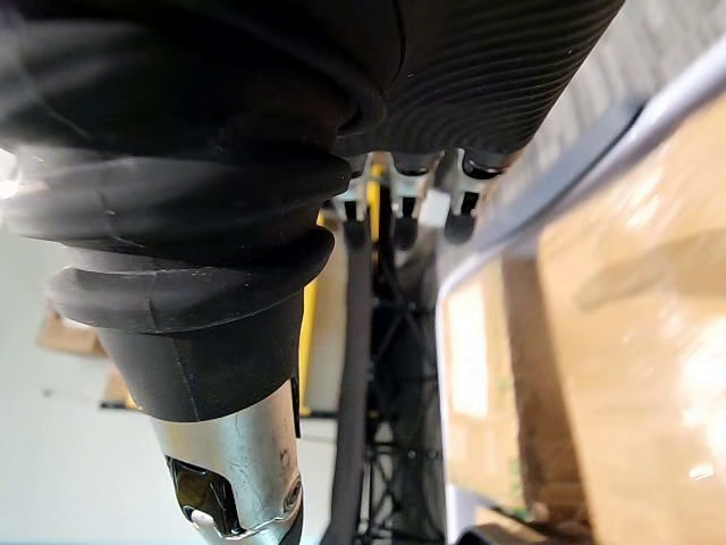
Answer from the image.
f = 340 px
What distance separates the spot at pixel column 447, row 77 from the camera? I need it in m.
Around 0.070 metres

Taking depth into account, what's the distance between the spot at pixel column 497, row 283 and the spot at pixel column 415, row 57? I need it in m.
Around 0.188 metres

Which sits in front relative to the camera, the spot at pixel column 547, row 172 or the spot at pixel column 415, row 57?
The spot at pixel column 415, row 57

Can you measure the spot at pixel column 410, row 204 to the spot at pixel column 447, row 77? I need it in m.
Around 0.080 metres

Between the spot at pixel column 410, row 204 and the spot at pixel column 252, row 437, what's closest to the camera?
The spot at pixel column 252, row 437

